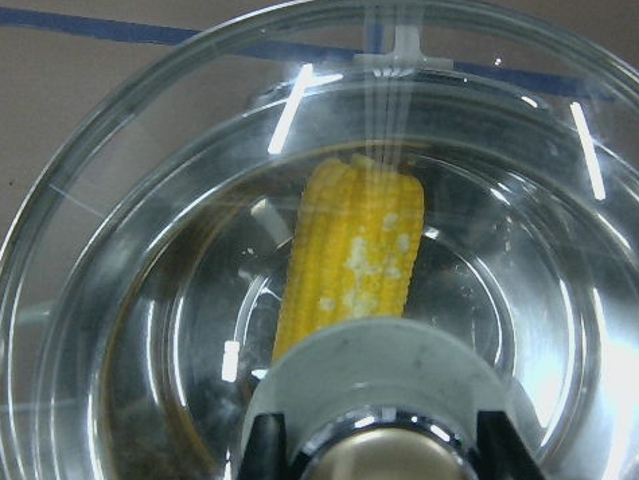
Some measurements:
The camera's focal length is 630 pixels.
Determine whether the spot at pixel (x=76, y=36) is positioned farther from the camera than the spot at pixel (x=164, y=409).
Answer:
yes
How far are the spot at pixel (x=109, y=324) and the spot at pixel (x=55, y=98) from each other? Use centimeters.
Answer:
roughly 15.9 centimeters
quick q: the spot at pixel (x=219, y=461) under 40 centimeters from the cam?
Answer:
yes
